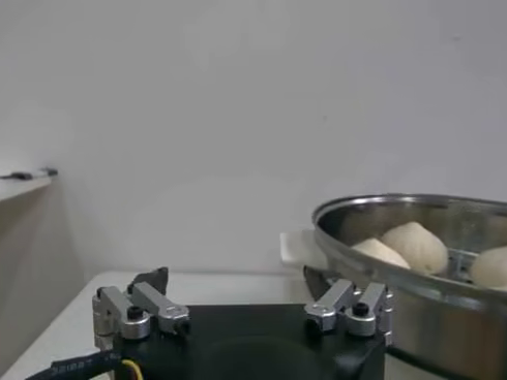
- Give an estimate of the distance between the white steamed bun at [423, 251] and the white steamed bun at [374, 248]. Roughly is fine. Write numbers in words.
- Nine centimetres
